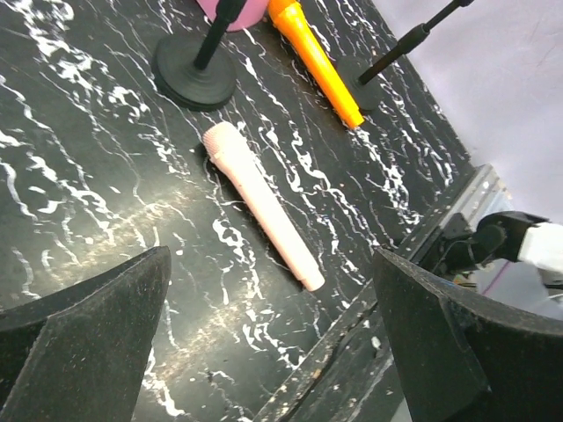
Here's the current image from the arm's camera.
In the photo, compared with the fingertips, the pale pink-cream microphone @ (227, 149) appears higher.
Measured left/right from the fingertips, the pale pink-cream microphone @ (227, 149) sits 54mm to the left.
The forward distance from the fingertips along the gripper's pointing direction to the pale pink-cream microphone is 232mm.
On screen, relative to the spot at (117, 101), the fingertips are lower.
